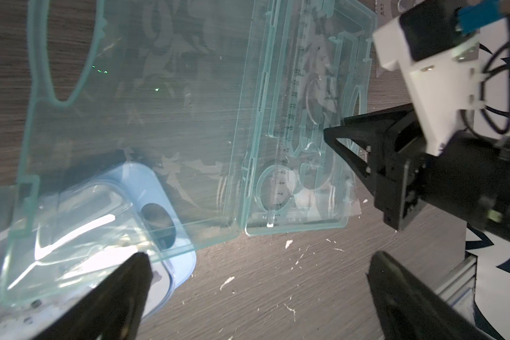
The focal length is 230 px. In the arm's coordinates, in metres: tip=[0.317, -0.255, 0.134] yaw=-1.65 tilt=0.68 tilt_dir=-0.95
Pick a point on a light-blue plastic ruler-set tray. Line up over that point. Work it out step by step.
Light-blue plastic ruler-set tray: at (179, 154)
Where the gripper would land: (180, 195)
Offset right in the picture ≈ 0.000 m
Offset up in the picture ≈ 0.033 m
Picture right, in the arm's axes = (cos(yaw), sin(yaw)) = (cos(-1.65), sin(-1.65)) = (-0.079, -0.997)
Picture up, in the arm's axes = (-sin(yaw), cos(yaw)) = (0.997, -0.079)
Move = offset right × picture right + offset up × picture up = 0.000 × (-0.079, -0.997) + 0.033 × (0.997, -0.079) = (0.033, -0.003) m
Goal = tip + move = (0.317, -0.255) + (0.033, -0.003) = (0.350, -0.258) m
Length of the move = √(0.033² + (-0.003)²) = 0.033 m
Lined up before the move (within 0.02 m)? 0.033 ≥ 0.02, so no
